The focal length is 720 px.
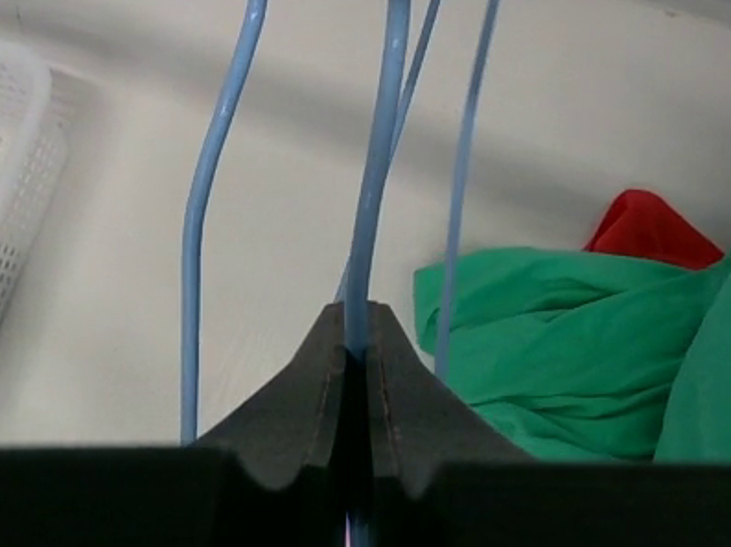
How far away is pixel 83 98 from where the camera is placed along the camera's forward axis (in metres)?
0.60

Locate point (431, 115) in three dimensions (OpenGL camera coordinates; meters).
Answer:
(0.052, 0.124, -0.557)

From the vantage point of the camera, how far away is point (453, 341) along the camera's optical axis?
447mm

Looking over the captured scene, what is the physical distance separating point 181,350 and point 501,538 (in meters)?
0.53

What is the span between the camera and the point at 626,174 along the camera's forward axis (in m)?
0.53

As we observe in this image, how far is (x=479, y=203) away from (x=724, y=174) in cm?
17.9

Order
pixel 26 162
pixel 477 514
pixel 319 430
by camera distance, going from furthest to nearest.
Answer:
pixel 26 162 → pixel 319 430 → pixel 477 514

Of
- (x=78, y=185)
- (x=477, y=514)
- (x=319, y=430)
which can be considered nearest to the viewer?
(x=477, y=514)

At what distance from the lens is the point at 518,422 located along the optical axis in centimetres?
41.2

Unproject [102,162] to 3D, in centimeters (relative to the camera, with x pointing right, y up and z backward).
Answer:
(-21.7, 9.1, -58.5)

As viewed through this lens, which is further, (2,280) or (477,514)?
(2,280)

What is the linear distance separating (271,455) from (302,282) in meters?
0.47

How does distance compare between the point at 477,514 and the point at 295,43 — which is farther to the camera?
the point at 295,43

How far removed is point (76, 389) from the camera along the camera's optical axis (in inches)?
21.56

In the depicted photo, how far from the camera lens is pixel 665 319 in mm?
441

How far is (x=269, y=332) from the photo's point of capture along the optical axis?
1.764ft

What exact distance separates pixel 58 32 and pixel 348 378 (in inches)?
24.48

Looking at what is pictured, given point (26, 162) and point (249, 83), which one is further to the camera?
point (249, 83)

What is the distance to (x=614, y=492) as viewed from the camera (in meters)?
0.03

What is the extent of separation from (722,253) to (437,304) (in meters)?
0.21

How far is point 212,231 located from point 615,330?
1.002ft

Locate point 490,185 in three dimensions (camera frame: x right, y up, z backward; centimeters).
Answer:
(9.4, 6.7, -54.0)

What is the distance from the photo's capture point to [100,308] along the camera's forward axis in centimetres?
55.8
